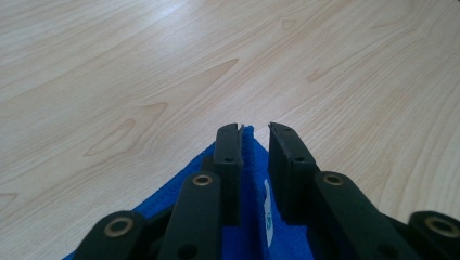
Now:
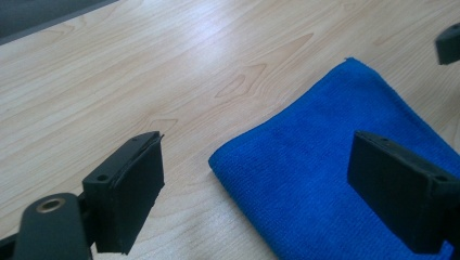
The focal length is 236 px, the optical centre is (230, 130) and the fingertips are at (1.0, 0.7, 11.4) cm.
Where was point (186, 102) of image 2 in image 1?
[38, 163]
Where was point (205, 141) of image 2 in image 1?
[54, 230]
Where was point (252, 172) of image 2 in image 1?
out of view
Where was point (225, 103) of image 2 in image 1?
[96, 166]
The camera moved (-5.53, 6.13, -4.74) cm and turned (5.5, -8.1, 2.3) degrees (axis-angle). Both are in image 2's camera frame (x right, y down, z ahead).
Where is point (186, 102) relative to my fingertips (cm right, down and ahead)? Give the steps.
In image 1: (38, 163)
Lens distortion: small
Corrected for the turn = (38, 163) rotated by (-5.5, 8.1, -2.3) degrees = (87, 189)
Disparity in x = 87 - 186 = -99 px
Pixels from centre = 87 - 230 = -143 px
Depth = (focal length · move right - pixels from centre · move ahead) / disparity = (236 · (-5.53) - (-143) · (-4.74)) / (-99) = (-1305.08 - 677.82) / (-99) = -1982.9 / (-99) = 20.0 cm
Right of the camera = (x - centre x) · depth / focal length = (186 - 230) · 20.0 / 236 = -3.7 cm
Down from the camera = (y - centre y) · depth / focal length = (102 - 130) · 20.0 / 236 = -2.4 cm
From the fingertips = (right, down, depth) - fingertips = (-3.7, -2.4, 20.0) - (1.0, 0.7, 11.4) = (-4.7, -3.1, 8.6) cm
Between the fingers? no
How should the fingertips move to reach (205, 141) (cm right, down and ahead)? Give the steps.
In image 1: (54, 230)
Lens distortion: small
Corrected for the turn = (54, 230) rotated by (-5.5, 8.1, -2.3) degrees = (99, 254)
Disparity in y = 254 - 141 = 113 px
Pixels from centre = 254 - 130 = 124 px
Depth = (focal length · move down - pixels from centre · move ahead) / disparity = (236 · 6.13 - 124 · (-4.74)) / 113 = (1446.68 - (-587.76)) / 113 = 2034.44 / 113 = 18.0 cm
Right of the camera = (x - centre x) · depth / focal length = (205 - 230) · 18.0 / 236 = -1.9 cm
Down from the camera = (y - centre y) · depth / focal length = (141 - 130) · 18.0 / 236 = 0.8 cm
From the fingertips = (right, down, depth) - fingertips = (-1.9, 0.8, 18.0) - (1.0, 0.7, 11.4) = (-2.9, 0.1, 6.6) cm
Between the fingers? no
